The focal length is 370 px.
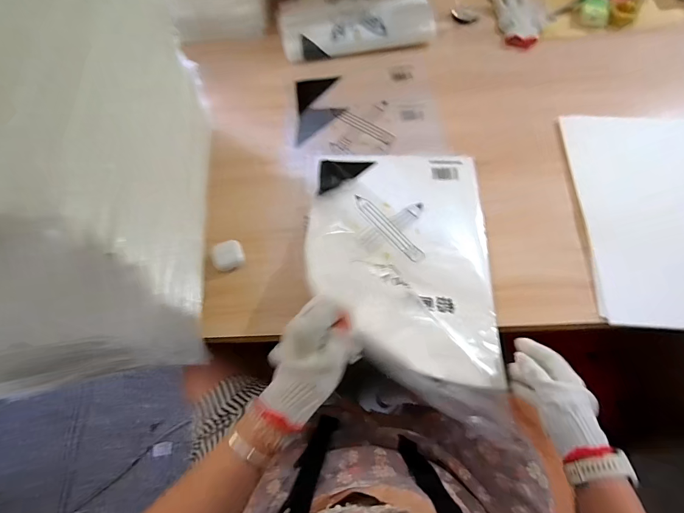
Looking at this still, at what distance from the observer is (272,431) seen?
0.337m

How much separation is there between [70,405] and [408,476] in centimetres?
143.0

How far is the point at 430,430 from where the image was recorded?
668mm

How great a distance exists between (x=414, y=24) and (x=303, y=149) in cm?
40.2

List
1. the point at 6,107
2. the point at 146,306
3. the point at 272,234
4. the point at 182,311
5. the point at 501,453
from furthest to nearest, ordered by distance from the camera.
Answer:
the point at 272,234 → the point at 501,453 → the point at 182,311 → the point at 146,306 → the point at 6,107

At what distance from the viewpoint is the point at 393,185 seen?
670 mm

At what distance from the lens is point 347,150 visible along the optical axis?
28.29 inches

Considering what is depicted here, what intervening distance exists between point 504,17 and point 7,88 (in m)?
1.012

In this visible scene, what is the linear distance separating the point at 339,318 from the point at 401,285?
0.184m

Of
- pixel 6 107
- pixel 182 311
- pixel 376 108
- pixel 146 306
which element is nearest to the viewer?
pixel 6 107

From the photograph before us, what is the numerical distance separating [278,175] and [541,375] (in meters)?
0.538

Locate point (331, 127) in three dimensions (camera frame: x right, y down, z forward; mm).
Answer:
(-21, -264, 753)

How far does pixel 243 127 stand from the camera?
743mm

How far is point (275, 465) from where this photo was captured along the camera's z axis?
500 mm

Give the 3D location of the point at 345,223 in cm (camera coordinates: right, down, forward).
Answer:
(0.6, -5.4, 60.9)

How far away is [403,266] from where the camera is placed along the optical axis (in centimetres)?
58.9

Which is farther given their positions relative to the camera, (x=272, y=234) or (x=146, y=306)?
(x=272, y=234)

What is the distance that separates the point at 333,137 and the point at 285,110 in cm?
13.6

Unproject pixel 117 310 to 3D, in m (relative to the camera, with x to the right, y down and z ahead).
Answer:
(-0.214, 0.051, 0.350)

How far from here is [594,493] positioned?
384 mm

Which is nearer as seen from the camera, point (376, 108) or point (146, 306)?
point (146, 306)

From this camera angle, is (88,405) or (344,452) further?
(88,405)

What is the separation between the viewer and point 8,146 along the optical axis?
0.717 feet
